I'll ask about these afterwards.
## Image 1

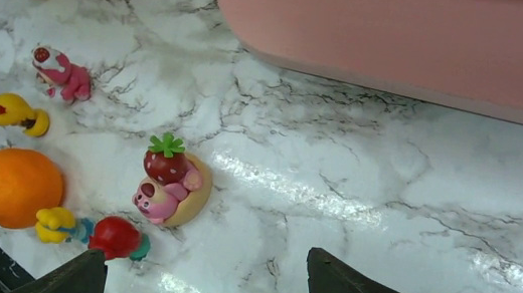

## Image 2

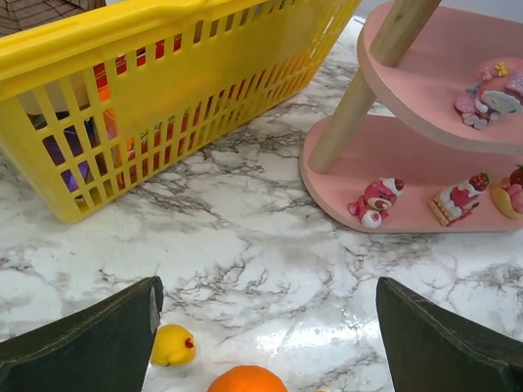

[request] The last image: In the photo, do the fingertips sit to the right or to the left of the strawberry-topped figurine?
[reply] left
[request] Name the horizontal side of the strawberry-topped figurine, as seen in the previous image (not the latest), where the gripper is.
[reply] right
